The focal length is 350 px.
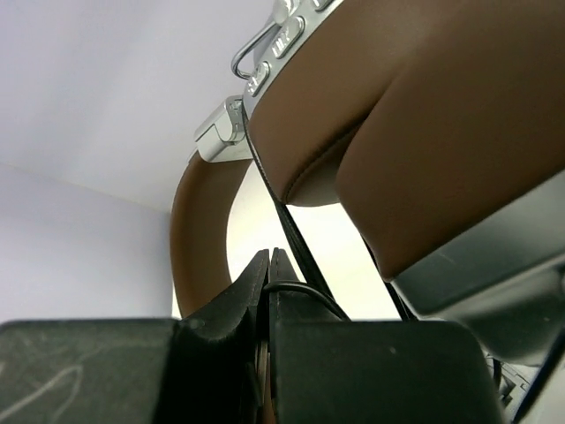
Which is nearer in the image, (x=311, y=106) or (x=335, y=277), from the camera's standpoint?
(x=311, y=106)

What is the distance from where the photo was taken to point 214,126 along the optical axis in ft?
0.41

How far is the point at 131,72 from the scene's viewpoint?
0.50m

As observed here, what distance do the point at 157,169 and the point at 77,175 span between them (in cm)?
15.0

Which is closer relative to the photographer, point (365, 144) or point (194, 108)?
point (365, 144)

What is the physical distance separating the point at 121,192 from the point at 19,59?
0.29m

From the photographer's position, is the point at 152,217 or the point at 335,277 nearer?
the point at 335,277

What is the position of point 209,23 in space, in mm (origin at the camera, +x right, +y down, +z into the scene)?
(-99, -255, 461)

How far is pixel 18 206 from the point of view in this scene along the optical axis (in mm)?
603

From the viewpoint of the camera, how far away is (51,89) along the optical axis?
1.663 feet

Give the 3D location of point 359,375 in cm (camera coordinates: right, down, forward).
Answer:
(0.7, 1.4, 3.1)

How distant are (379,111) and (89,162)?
2.237 feet

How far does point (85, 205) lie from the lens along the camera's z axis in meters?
0.68

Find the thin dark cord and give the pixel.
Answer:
(297,245)

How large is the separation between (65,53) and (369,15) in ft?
1.76

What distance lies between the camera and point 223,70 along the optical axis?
51.8 cm

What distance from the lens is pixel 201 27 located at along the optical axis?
0.46 meters

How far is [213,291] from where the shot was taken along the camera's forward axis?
0.17 metres
